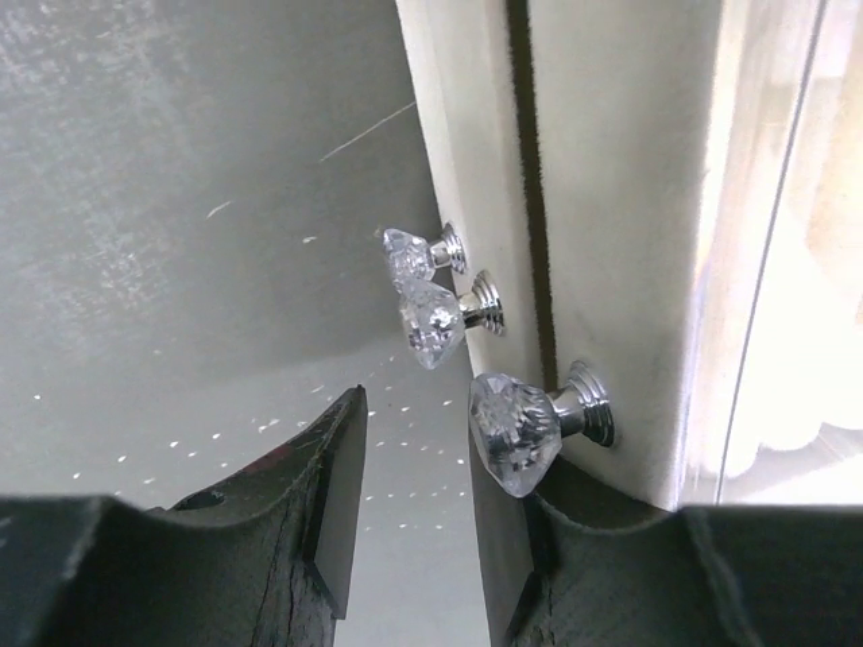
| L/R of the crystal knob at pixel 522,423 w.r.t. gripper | Right. |
